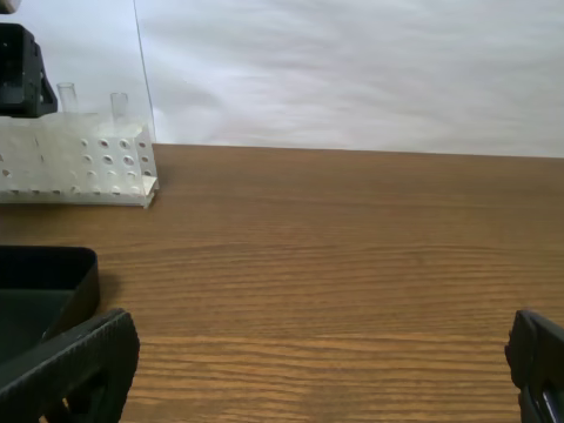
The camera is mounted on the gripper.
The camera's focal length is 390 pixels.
How far ahead along the tool axis is the black tray near (21, 288) from the TCP?
0.151 m
How far apart sideways are the gripper tips and the black tray near (21, 288), and in what direction?
0.268 m to the left
